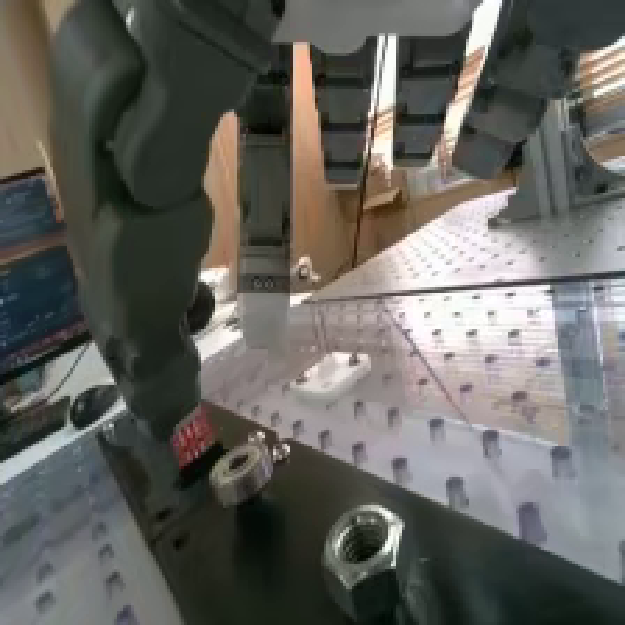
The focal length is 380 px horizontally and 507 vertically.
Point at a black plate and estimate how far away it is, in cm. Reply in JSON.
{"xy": [280, 559], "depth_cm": 12.4}
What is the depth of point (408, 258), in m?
0.48
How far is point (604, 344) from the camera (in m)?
0.17
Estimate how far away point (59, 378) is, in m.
1.02
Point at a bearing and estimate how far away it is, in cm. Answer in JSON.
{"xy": [241, 475], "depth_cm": 13.9}
